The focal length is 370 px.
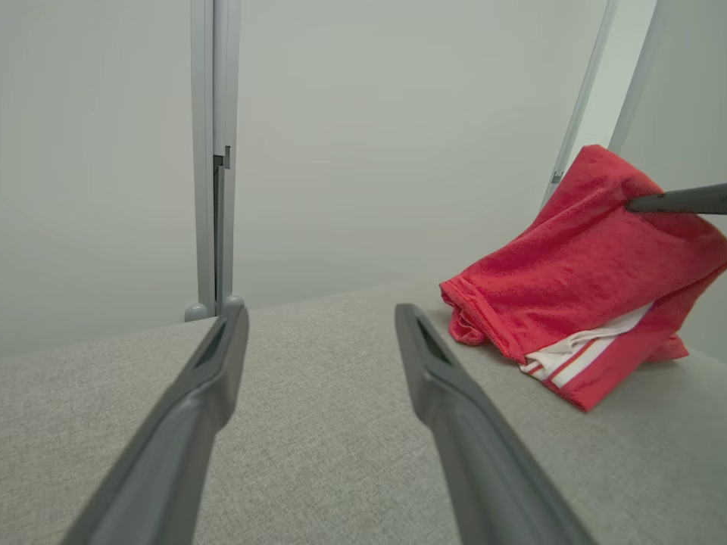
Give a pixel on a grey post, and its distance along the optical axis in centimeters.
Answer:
(221, 151), 55.4 centimeters

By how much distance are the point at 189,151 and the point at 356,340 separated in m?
0.381

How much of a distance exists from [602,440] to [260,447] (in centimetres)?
23.8

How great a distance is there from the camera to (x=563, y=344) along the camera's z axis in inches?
13.49

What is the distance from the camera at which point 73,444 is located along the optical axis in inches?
7.81

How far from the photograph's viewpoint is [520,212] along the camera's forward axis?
3.582ft

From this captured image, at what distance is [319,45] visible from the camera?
581mm

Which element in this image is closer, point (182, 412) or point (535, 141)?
point (182, 412)

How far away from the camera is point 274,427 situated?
0.762 ft

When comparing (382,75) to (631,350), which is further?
(382,75)

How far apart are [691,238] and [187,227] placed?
1.926 ft

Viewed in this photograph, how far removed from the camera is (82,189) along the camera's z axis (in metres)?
0.444

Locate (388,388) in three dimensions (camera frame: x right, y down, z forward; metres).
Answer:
(0.018, 0.087, 0.284)

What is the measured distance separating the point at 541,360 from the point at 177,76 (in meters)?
0.542

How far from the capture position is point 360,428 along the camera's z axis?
24.2 cm

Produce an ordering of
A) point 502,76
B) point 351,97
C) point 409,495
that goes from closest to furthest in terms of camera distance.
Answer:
1. point 409,495
2. point 351,97
3. point 502,76

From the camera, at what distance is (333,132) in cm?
65.9

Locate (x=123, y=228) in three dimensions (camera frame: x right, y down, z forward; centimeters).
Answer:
(-33.8, -6.1, 49.4)
